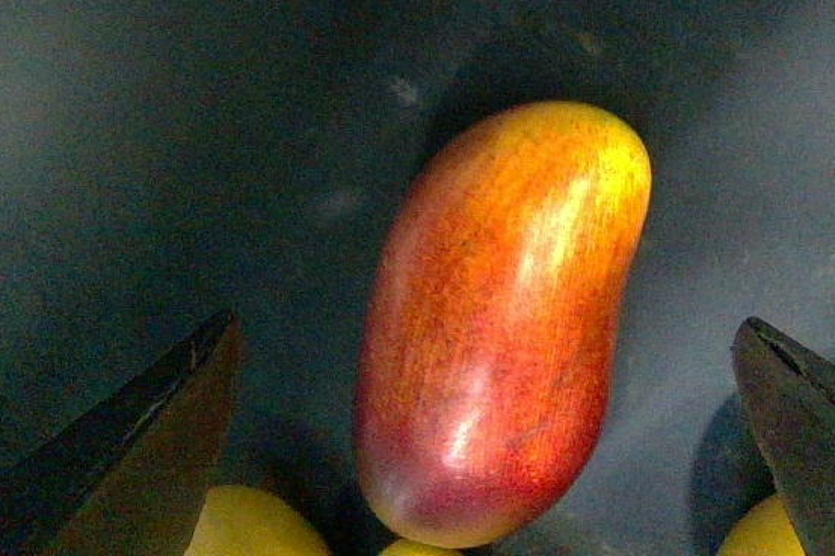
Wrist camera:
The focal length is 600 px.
how far is the red-orange mango seen at x=497, y=322 off the gripper centerline, left or right in centimetres?
Answer: right: 0.5
How far forward is the red-orange mango seen at x=497, y=322, measured from the fingertips along where the gripper points in centimetres? Just the number.
Answer: 2.0
